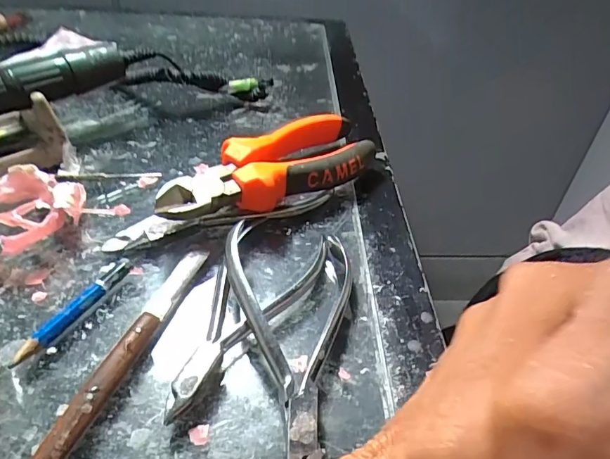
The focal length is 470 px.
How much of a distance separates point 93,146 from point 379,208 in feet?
0.659

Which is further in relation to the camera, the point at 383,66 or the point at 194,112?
the point at 383,66

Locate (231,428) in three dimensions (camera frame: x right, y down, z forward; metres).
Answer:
(-0.029, 0.078, 0.183)

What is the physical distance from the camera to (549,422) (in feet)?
0.209

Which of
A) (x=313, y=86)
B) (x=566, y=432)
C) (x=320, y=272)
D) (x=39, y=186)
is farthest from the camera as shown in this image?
(x=313, y=86)

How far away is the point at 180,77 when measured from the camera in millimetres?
355

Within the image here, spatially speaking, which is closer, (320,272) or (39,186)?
(320,272)

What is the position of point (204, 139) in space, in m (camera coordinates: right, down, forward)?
(-0.073, -0.065, 0.339)

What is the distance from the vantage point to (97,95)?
378 millimetres

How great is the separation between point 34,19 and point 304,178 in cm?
42.7

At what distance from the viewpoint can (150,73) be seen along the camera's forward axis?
1.169ft

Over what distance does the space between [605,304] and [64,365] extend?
19.8cm

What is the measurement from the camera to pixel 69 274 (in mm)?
235

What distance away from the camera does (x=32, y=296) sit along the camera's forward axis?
0.220m

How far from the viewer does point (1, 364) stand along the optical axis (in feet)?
0.639

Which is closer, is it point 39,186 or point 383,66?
point 39,186

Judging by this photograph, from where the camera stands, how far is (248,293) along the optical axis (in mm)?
205

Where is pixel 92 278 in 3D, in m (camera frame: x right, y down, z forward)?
(-0.107, 0.025, 0.235)

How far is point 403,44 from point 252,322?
0.401 meters

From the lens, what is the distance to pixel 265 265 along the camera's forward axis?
0.817ft

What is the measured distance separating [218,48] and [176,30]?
68mm

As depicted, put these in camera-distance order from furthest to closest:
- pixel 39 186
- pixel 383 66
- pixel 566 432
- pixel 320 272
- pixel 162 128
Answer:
pixel 383 66 > pixel 162 128 > pixel 39 186 > pixel 320 272 > pixel 566 432

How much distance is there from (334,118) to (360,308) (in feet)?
0.487
